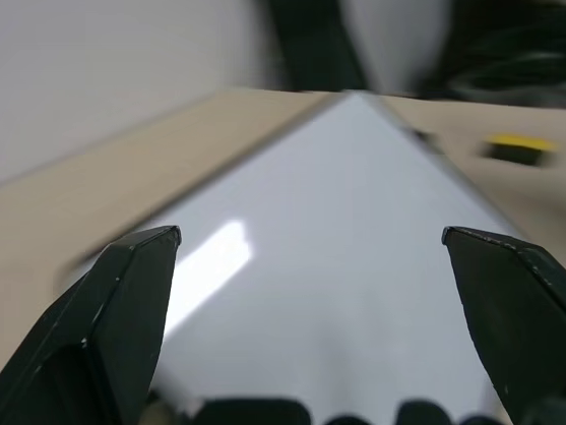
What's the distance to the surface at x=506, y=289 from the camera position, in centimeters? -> About 7.7 cm.
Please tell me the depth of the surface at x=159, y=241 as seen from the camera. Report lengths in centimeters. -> About 8.9 cm.
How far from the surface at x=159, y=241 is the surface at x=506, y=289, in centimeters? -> About 7.2 cm.
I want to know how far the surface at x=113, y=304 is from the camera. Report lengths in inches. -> About 2.5 in.
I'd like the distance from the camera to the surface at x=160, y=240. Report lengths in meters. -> About 0.089 m.
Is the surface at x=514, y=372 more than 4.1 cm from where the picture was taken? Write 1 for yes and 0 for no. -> 1
